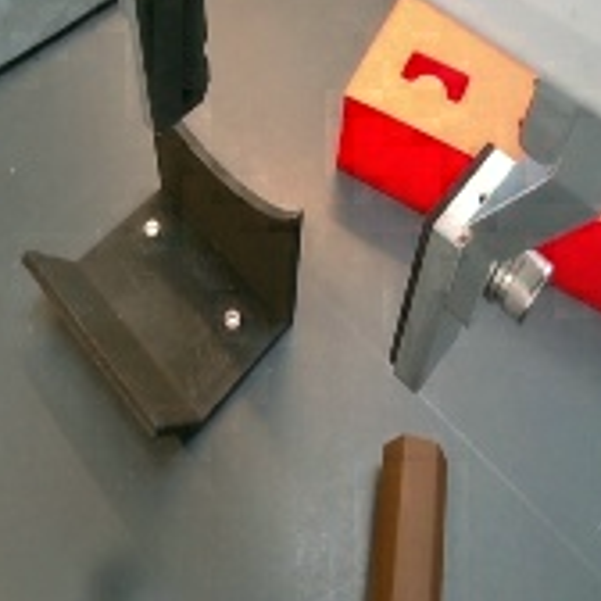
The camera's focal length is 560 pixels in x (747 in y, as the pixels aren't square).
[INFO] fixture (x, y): (169, 309)
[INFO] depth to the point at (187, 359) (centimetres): 31.9
